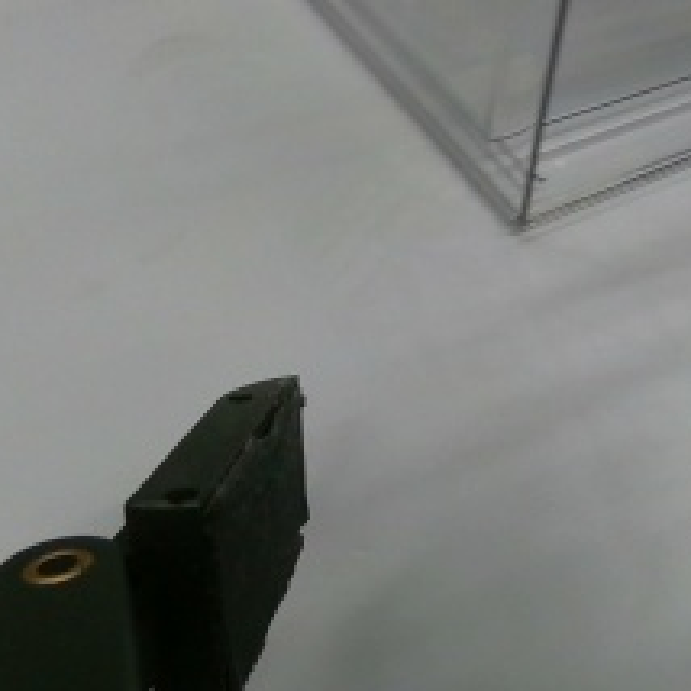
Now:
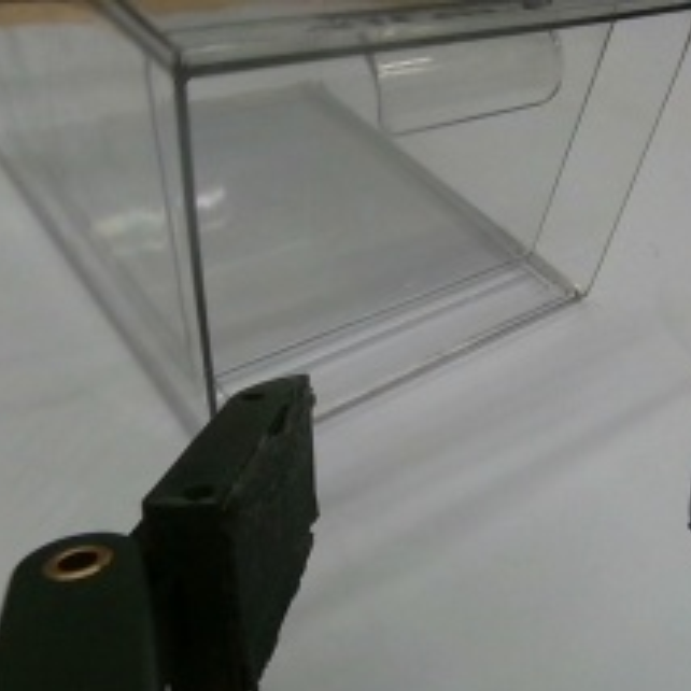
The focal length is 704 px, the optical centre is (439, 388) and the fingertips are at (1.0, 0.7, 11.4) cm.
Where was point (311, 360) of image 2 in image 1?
[590, 134]
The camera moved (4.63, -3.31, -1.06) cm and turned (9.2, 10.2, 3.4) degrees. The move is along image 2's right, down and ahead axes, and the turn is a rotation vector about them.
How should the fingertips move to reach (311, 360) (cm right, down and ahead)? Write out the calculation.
In image 1: (590, 134)
Lens distortion: small
Corrected for the turn = (590, 134) rotated by (-9.2, -10.2, -3.4) degrees = (448, 255)
Shift in x = 448 − 311 = 137 px
Pixels from centre = 448 − 439 = 9 px
Depth = (focal length × move right − pixels from centre × move ahead) / shift = (704 × 4.63 − 9 × (-1.06)) / 137 = (3259.52 − (-9.54)) / 137 = 3269.06 / 137 = 23.9 cm
Right of the camera = (x − centre x) × depth / focal length = (311 − 439) × 23.9 / 704 = -4.3 cm
Down from the camera = (y − centre y) × depth / focal length = (360 − 388) × 23.9 / 704 = -1.0 cm
From the fingertips = (right, down, depth) − fingertips = (-4.3, -1.0, 23.9) − (1.0, 0.7, 11.4) = (-5.3, -1.7, 12.5) cm
Between the fingers? no
